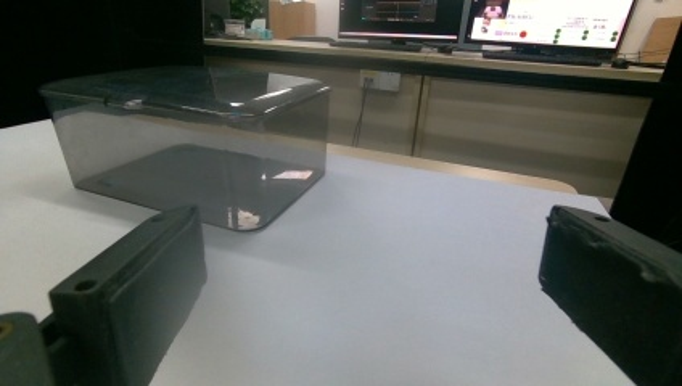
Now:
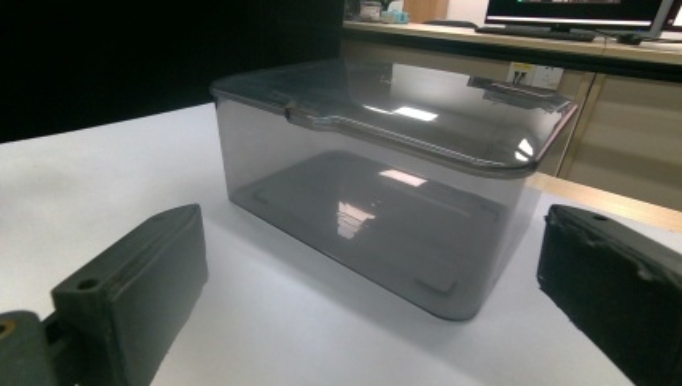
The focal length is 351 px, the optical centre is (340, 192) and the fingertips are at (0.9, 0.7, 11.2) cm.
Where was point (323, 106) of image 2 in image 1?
[133, 94]
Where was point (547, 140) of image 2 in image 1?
[284, 102]
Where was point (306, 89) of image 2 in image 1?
[125, 84]
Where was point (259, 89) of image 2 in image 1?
[83, 87]
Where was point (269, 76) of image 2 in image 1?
[96, 78]
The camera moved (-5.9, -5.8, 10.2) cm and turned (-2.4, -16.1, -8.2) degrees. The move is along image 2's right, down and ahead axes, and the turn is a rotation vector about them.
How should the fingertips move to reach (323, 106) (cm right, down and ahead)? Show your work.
Match in image 1: (133, 94)
Lens distortion: small
With the camera's turn undone = (133, 94) rotated by (2.4, 16.1, 8.2) degrees = (263, 70)
Disparity in x = 263 - 323 = -60 px
Pixels from centre = 263 - 340 = -77 px
Depth = (focal length * move right - pixels from centre * move ahead) / disparity = (351 * (-5.9) - (-77) * 10.2) / (-60) = (-2070.9 - (-785.4)) / (-60) = -1285.5 / (-60) = 21.4 cm
Right of the camera = (x - centre x) * depth / focal length = (323 - 340) * 21.4 / 351 = -1.0 cm
Down from the camera = (y - centre y) * depth / focal length = (106 - 192) * 21.4 / 351 = -5.2 cm
Offset = (right, down, depth) - fingertips = (-1.0, -5.2, 21.4) - (0.9, 0.7, 11.2) = (-1.9, -5.9, 10.2) cm
Would the fingertips close on that exact spot? no
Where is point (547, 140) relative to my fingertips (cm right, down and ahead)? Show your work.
Match in image 1: (284, 102)
Lens distortion: small
With the camera's turn undone = (284, 102) rotated by (2.4, 16.1, 8.2) degrees = (398, 86)
Disparity in x = 398 - 547 = -149 px
Pixels from centre = 398 - 340 = 58 px
Depth = (focal length * move right - pixels from centre * move ahead) / disparity = (351 * (-5.9) - 58 * 10.2) / (-149) = (-2070.9 - 591.6) / (-149) = -2662.5 / (-149) = 17.9 cm
Right of the camera: about 10.7 cm
Down from the camera: about -2.7 cm
Offset = (right, down, depth) - fingertips = (10.7, -2.7, 17.9) - (0.9, 0.7, 11.2) = (9.8, -3.4, 6.7) cm
Would the fingertips close on that exact spot? no
